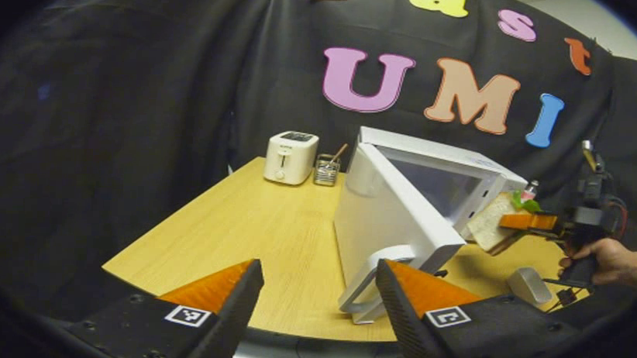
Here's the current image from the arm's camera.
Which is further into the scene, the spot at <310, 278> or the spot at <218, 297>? The spot at <310, 278>.
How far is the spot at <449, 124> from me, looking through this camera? 30.2 inches.
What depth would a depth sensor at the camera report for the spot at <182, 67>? 21.9 inches.
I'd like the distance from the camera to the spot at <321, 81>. 31.1 inches.
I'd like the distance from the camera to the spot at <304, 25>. 27.6 inches.
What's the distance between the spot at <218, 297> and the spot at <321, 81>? 32.6 inches.
